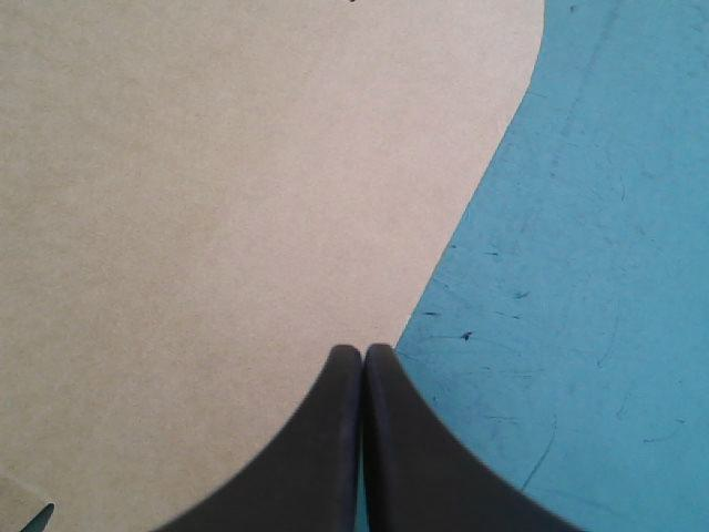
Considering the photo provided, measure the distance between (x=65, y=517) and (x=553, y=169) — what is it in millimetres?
273

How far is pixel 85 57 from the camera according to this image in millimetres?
276

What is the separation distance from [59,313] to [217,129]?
4.42 inches

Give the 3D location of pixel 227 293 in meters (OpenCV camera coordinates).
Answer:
(-0.059, 0.025, 0.255)

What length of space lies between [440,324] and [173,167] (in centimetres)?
14.8

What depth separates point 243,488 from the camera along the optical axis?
0.07 metres

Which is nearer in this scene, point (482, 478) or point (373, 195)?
point (482, 478)

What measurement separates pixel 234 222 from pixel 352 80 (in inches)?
3.70

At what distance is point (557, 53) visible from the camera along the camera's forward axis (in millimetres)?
287

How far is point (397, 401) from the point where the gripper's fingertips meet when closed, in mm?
31

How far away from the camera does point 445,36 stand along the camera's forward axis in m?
0.29

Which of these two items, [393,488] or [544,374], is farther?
[544,374]

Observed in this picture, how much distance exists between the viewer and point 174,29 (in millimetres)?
281

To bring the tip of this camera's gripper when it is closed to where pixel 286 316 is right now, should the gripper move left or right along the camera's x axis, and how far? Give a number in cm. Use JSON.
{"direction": "left", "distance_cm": 3.3}

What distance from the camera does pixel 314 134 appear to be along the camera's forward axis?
0.27 m

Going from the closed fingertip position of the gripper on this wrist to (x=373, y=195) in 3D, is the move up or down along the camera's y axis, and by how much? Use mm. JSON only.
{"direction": "up", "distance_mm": 54}

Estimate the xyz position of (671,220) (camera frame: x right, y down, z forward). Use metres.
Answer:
(0.156, -0.010, 0.270)

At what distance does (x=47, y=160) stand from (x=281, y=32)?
0.430ft

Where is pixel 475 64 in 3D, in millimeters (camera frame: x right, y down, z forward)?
(63, -91, 284)

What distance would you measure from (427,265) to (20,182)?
198mm

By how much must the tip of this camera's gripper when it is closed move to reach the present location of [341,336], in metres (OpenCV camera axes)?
(-0.007, 0.012, 0.131)

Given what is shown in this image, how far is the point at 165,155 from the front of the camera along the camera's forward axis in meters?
0.27

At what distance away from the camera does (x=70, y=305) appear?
0.827 feet

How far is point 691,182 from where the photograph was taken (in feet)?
0.90
